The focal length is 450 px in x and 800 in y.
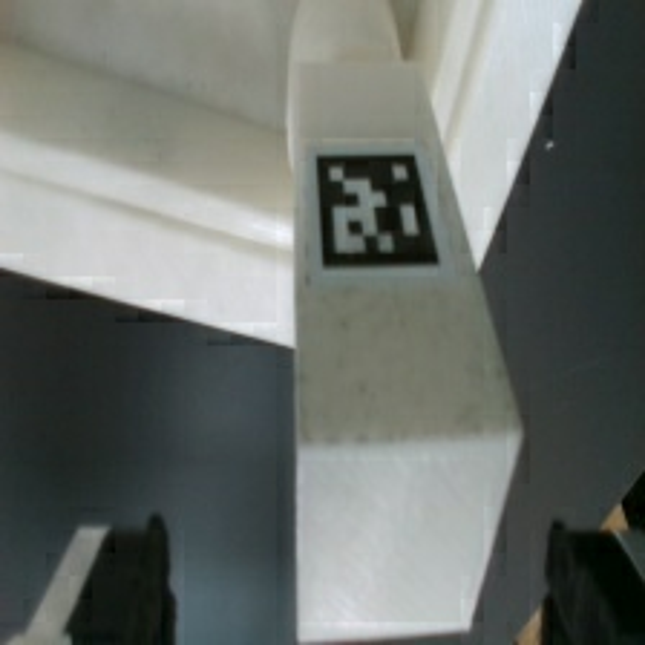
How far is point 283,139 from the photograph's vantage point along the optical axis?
0.152 m

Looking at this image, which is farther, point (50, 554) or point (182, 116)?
point (50, 554)

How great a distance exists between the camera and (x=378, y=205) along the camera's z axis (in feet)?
0.285

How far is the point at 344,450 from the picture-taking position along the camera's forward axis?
0.204 feet

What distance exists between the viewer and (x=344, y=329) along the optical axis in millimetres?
71

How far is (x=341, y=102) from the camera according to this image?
0.340 ft

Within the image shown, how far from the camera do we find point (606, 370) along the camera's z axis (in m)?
0.214

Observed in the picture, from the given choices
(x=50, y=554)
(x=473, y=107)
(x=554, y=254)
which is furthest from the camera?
(x=50, y=554)

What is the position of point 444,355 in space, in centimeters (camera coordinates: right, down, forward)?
(1.8, 0.3, 7.0)

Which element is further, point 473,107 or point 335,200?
point 473,107

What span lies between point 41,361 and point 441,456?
190 millimetres

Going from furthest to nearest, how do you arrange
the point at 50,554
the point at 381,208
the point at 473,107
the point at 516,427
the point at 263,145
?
the point at 50,554 > the point at 263,145 > the point at 473,107 > the point at 381,208 > the point at 516,427

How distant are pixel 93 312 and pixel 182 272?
0.214ft

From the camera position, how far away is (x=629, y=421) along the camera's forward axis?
23.1 centimetres

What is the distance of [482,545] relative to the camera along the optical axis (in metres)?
0.073

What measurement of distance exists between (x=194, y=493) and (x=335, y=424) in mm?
194

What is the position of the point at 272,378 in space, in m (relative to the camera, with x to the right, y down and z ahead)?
(-0.025, 0.016, 0.206)

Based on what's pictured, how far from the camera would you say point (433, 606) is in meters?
0.079

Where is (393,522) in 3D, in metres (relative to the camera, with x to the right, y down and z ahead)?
(0.010, 0.017, 0.069)

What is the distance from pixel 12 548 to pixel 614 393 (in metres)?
0.320

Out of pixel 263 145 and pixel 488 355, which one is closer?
pixel 488 355

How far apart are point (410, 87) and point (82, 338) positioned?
0.498 feet

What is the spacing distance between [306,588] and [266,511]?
7.08 inches
